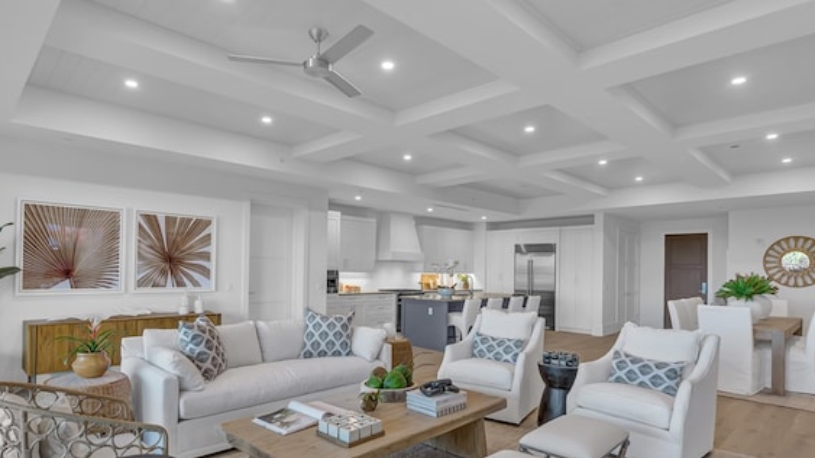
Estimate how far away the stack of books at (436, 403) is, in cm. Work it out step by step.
Opposite edges: (405, 401), (465, 405)
True size: about 37.6 cm
Apparent size = sqrt((465 - 405)^2 + (405 - 401)^2) = 60 px
Focal length: about 470 px
Depth = focal length * true size / apparent size = 470 * 37.6 / 60 = 294.5 cm
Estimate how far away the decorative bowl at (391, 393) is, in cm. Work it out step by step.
Opposite edges: (359, 385), (415, 387)
True size: about 36.8 cm
Apparent size = sqrt((415 - 359)^2 + (387 - 385)^2) = 56 px
Depth = focal length * true size / apparent size = 470 * 36.8 / 56 = 308.9 cm
